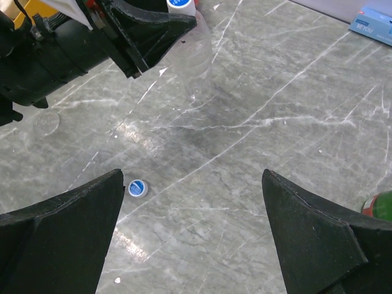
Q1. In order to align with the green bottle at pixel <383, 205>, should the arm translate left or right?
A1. right

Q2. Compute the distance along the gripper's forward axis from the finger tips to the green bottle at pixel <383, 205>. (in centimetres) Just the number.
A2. 6

